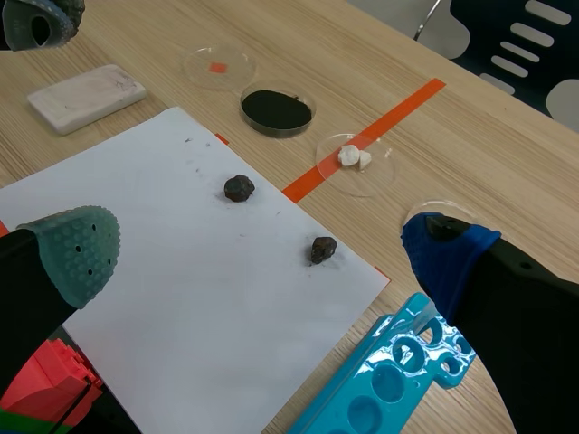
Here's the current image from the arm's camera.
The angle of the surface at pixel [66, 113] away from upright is 87°.
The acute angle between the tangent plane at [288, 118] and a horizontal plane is 3°.
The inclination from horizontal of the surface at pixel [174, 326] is 0°.
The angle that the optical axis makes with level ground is 56°.
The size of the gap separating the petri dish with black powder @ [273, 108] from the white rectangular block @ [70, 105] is 10 cm.
